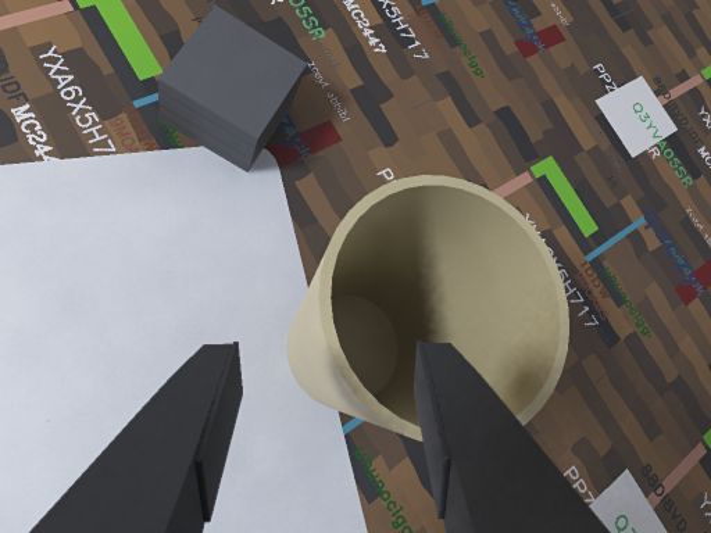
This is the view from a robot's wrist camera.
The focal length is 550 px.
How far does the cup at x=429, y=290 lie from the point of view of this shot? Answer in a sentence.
The z-distance from the camera to the cup at x=429, y=290 is 8.1 inches.
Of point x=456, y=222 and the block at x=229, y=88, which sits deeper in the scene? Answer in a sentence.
Between point x=456, y=222 and the block at x=229, y=88, the more distant from the lens is the block at x=229, y=88.
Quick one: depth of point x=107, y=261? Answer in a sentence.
The camera is separated from point x=107, y=261 by 8.4 inches.
